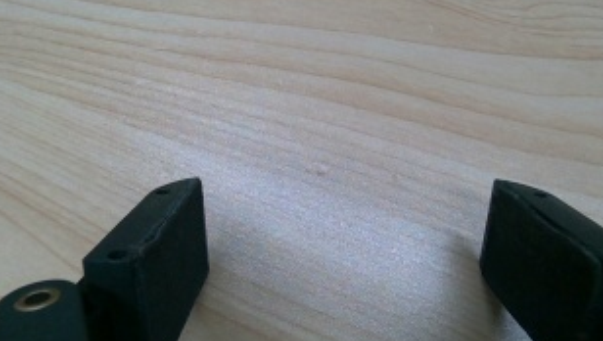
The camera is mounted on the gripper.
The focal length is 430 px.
**Is the distance from the camera to the surface at (x=47, y=77) greater than the distance to the surface at (x=161, y=257)? Write 1 for yes and 0 for no.**
1

**Could you check which is nearer to the camera, the surface at (x=556, y=112) or the surface at (x=576, y=247)? Reply in plain English.**
Between the surface at (x=576, y=247) and the surface at (x=556, y=112), the nearer to the camera turns out to be the surface at (x=576, y=247).

**The surface at (x=294, y=330) is less than 50 mm from camera, true? Write 1 for yes and 0 for no.**
0

**Looking at this photo, what's the depth of the surface at (x=124, y=189)? A rough figure will do. Reply in plain English.**
The surface at (x=124, y=189) sits 116 mm from the camera.

**Estimate how far the surface at (x=302, y=200) lies from the surface at (x=576, y=247) in the physical scene. A rough figure will do. Reply in plain English.**
distance from the surface at (x=576, y=247) to the surface at (x=302, y=200) is roughly 65 mm

**Could you estimate how far the surface at (x=302, y=200) is from the camera? A rough figure will do. Reply in plain English.**
The camera's distance to the surface at (x=302, y=200) comes out to 113 mm.

